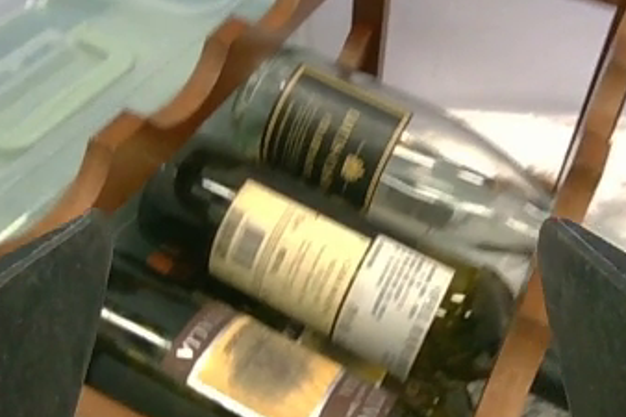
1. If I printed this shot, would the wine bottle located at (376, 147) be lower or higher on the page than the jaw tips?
Higher.
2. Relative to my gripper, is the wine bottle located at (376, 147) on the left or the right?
Right.
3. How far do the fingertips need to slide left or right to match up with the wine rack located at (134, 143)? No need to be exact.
Left by 101 mm.
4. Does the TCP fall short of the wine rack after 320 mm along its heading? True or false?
False.
